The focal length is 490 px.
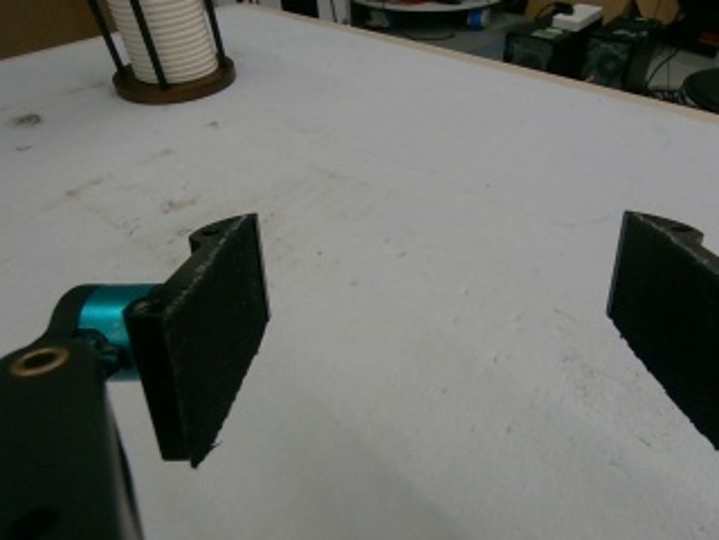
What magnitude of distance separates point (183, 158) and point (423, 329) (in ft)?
0.754

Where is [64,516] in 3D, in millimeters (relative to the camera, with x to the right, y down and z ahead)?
(-27, 23, 47)

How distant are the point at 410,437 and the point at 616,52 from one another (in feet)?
5.556

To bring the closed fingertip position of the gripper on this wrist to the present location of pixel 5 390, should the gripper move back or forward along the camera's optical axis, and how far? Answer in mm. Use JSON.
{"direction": "back", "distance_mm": 46}

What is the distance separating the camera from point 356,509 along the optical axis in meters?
0.164

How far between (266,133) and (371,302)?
202mm

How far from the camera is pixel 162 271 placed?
0.862ft

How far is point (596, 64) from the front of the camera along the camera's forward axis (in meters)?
1.535

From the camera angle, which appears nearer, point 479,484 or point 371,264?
point 479,484

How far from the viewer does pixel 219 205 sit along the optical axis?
0.308m

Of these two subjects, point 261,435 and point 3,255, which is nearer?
point 261,435

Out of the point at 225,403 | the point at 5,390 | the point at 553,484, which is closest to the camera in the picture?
the point at 5,390

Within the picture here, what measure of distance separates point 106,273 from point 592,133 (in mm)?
335

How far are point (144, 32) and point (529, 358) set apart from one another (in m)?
0.384

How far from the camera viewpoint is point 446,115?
387 mm

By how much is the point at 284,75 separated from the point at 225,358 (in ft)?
1.421

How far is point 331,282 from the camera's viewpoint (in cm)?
24.8

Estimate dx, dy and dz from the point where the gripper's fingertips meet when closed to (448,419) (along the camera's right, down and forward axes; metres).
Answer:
(0.016, 0.051, 0.074)

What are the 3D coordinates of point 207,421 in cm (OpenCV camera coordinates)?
(-2.5, 2.5, 8.4)

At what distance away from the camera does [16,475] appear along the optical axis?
52 mm

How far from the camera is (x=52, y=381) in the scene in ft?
0.216

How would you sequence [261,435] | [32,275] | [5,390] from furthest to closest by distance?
1. [32,275]
2. [261,435]
3. [5,390]

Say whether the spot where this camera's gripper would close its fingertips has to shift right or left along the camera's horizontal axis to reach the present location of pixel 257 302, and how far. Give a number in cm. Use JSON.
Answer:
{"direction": "left", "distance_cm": 4.1}

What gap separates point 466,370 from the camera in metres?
0.202

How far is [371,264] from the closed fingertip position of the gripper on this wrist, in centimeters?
14.6

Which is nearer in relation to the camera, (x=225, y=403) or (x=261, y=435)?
(x=225, y=403)

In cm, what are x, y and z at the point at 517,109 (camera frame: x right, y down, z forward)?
(13.0, -13.2, 39.0)
